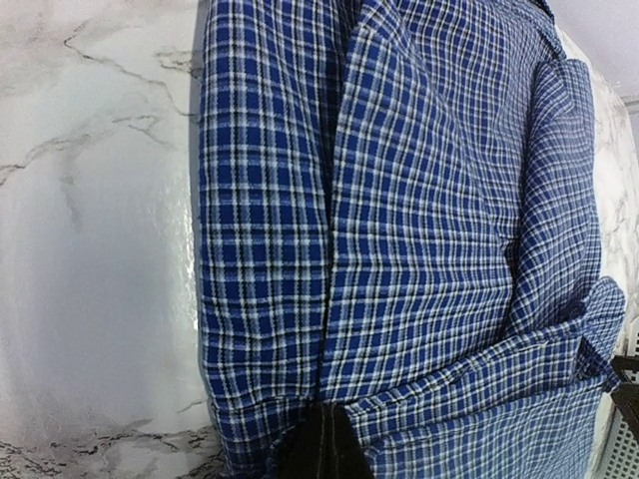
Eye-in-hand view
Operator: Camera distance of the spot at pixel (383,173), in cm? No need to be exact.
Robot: About 10 cm
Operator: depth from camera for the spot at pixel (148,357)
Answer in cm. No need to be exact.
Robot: About 8 cm
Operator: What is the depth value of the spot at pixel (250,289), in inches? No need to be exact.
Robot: About 3 in
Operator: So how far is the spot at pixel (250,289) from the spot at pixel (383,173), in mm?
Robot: About 50 mm
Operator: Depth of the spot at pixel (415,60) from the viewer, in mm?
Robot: About 98 mm
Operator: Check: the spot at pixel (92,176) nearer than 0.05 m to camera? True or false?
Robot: False
